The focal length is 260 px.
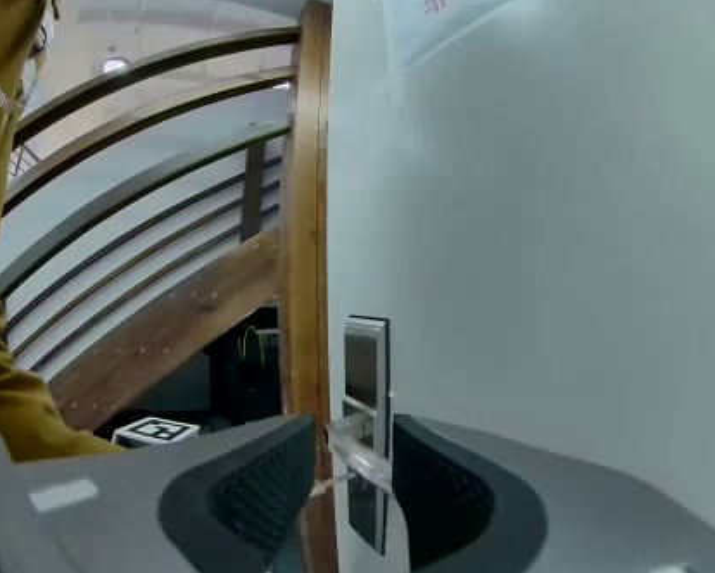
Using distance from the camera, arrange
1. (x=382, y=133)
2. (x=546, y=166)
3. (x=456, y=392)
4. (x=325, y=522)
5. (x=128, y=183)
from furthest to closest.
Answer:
(x=325, y=522)
(x=128, y=183)
(x=382, y=133)
(x=456, y=392)
(x=546, y=166)

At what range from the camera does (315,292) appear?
669mm

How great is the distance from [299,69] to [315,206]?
1.672 ft

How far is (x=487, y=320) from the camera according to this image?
161 millimetres

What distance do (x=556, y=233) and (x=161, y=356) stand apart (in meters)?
0.801

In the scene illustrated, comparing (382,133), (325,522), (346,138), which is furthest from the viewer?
(325,522)

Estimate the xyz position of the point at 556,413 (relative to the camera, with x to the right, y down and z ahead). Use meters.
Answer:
(0.114, 0.071, 0.117)

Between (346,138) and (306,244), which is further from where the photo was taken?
(306,244)

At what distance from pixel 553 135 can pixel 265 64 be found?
3.249 feet

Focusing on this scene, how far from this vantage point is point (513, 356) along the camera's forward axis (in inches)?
5.68

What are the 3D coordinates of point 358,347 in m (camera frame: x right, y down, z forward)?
(0.001, 0.066, 0.275)

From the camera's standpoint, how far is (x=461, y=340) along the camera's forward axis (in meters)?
0.176

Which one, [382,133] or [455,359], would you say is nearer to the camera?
[455,359]

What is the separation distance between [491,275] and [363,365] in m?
0.160

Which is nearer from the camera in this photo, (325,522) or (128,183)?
(128,183)

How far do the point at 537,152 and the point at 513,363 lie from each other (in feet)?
0.437

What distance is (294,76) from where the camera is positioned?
2.376 ft

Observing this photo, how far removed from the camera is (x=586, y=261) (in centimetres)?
11.3

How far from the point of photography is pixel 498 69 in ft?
0.499

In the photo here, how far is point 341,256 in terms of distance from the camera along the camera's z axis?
0.319m

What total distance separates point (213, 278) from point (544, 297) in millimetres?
745

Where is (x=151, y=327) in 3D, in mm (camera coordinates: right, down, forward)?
(-539, 103, 571)

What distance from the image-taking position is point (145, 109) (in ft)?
1.412
